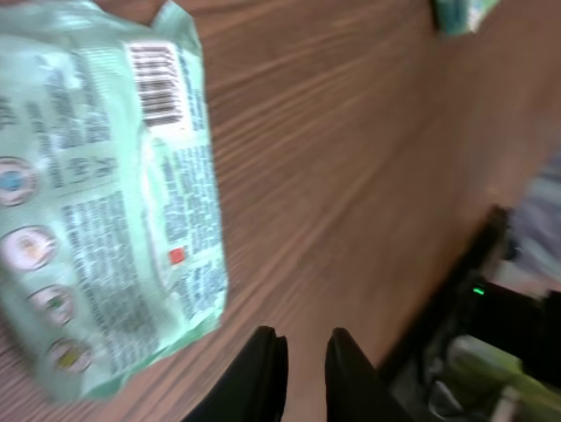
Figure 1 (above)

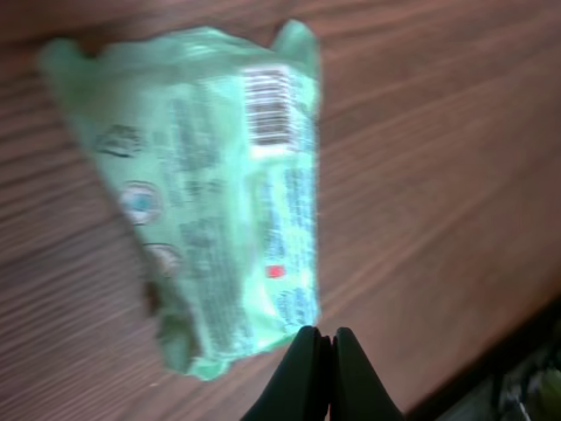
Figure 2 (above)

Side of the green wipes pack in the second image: left.
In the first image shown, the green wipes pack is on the left.
